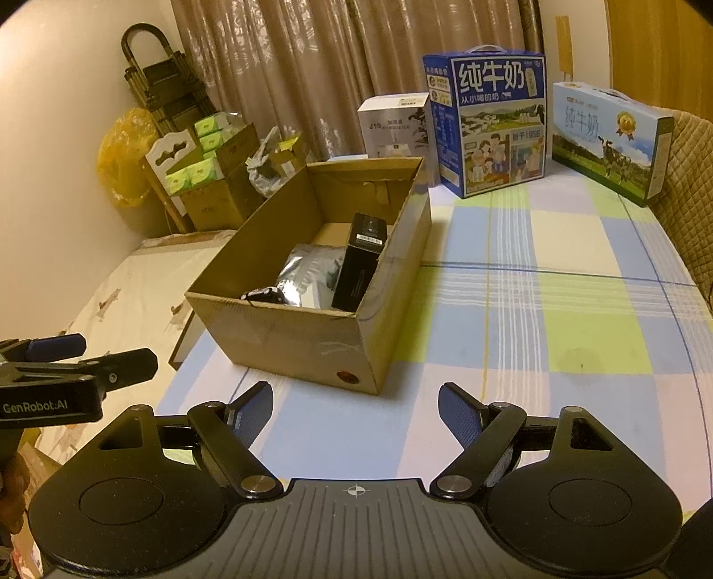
Looking at the surface at <260, 42> and the surface at <233, 452>, the one further back is the surface at <260, 42>.
The depth at the surface at <385, 113> is 56 cm.
The depth of the surface at <542, 200> is 55 cm.
Measured from the camera, the surface at <504, 179> is 59 cm away.
Seen from the camera, of the surface at <112, 328> and the surface at <147, 364> the further one is the surface at <112, 328>.
Measured point to point, the surface at <504, 179> and the surface at <260, 42> are 157 cm apart.
